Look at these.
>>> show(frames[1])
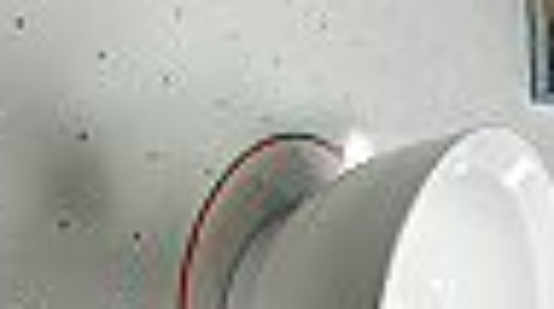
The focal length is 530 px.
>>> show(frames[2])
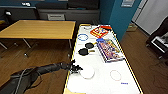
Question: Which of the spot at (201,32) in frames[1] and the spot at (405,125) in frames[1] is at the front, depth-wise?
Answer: Closer: the spot at (201,32) in frames[1]

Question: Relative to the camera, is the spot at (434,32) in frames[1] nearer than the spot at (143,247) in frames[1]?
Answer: No.

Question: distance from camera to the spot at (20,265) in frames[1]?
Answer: Close to 14 cm.

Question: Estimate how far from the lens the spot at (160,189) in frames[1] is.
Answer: It's roughly 17 cm from the lens.

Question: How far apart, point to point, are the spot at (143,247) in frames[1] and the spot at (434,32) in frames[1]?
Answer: Somewhere around 22 cm.

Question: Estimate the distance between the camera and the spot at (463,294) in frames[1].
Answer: Depth: 24 cm.

